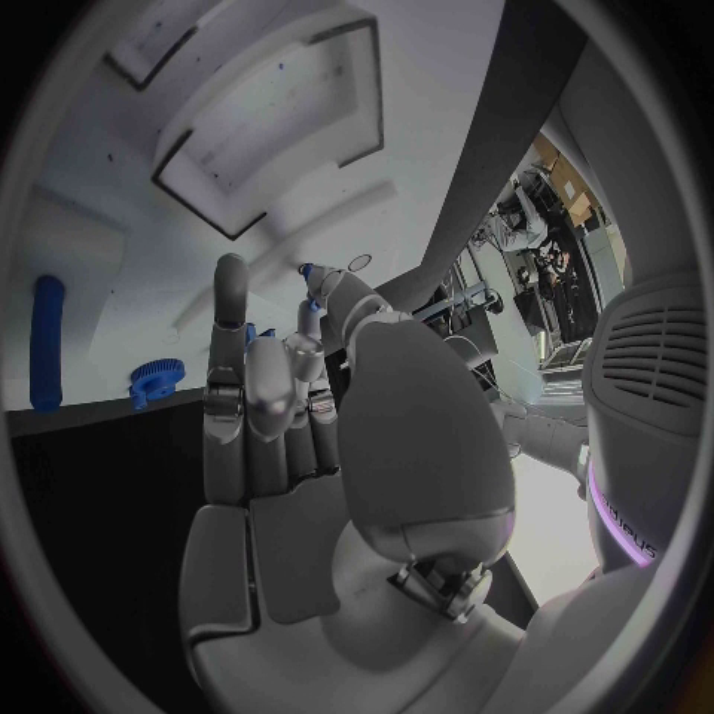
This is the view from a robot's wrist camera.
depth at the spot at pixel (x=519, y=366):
263.1 cm
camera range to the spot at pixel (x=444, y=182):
11.5 cm
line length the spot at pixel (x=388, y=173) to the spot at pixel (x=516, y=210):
298.7 cm
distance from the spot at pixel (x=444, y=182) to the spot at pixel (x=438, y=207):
3.0 cm
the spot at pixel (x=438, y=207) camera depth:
14.5 cm
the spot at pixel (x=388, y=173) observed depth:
9.3 cm
